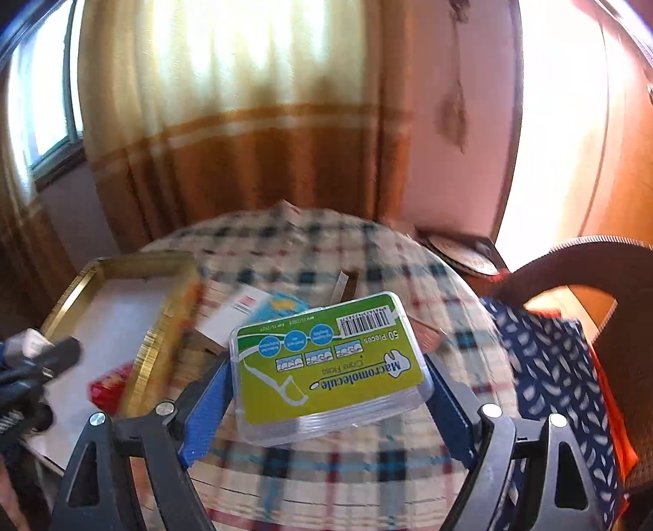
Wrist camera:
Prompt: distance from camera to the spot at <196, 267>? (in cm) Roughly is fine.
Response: 29

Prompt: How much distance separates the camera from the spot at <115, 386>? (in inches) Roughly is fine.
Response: 6

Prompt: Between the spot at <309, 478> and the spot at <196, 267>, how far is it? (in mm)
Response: 253

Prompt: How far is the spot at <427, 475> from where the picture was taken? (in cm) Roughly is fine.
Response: 12

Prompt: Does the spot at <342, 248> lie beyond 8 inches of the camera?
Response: Yes

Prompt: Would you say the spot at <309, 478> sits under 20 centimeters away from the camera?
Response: Yes

